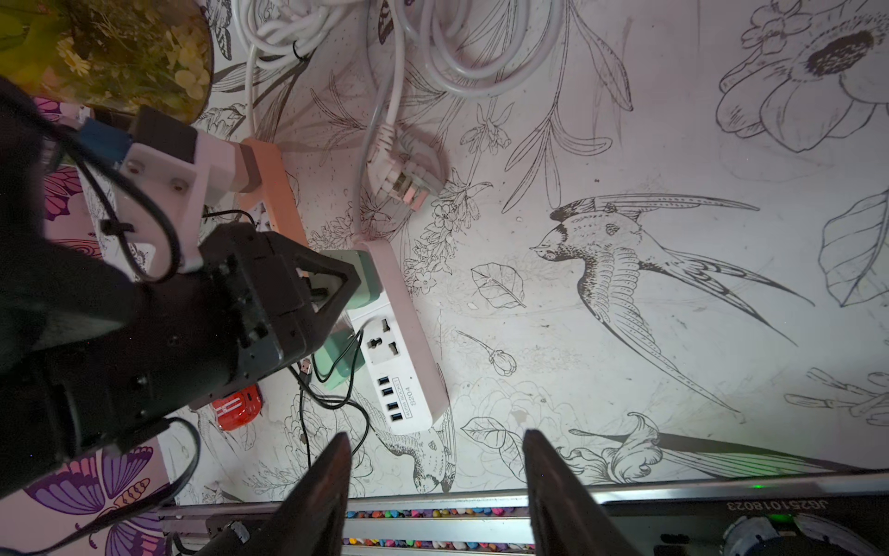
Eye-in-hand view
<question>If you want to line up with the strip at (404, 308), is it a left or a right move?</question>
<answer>left</answer>
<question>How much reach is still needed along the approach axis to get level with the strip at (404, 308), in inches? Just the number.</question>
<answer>6.8</answer>
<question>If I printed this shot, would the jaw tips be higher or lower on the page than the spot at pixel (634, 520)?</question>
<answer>higher</answer>
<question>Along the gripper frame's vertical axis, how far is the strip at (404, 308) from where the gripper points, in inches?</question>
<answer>2.5 down</answer>
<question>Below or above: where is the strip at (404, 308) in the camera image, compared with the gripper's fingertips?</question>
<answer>above</answer>
